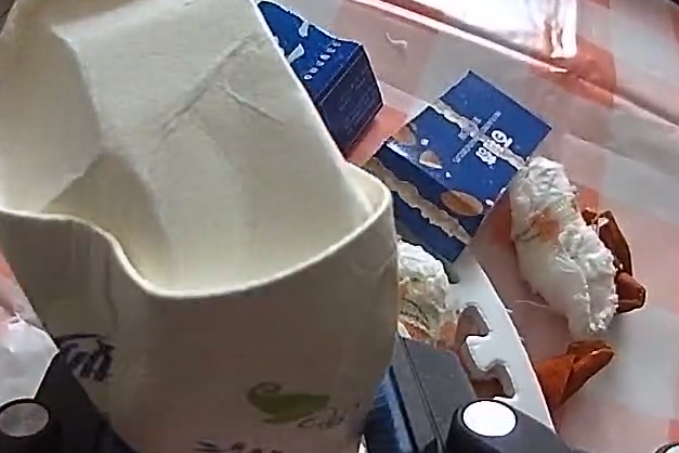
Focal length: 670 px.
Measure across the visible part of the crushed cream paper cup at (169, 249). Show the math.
Actual size ≈ 3.9 cm
Edges: (49, 332), (329, 139)
Size in the image = √((329 − 49)² + (332 − 139)²) = 340 px
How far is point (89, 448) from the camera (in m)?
0.077
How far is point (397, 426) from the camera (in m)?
0.081
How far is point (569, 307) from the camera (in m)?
0.251
